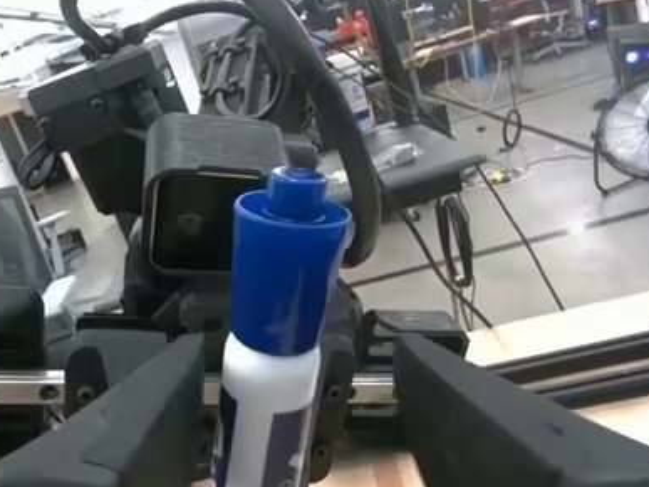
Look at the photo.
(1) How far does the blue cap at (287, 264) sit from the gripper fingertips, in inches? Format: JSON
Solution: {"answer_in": 1.0}
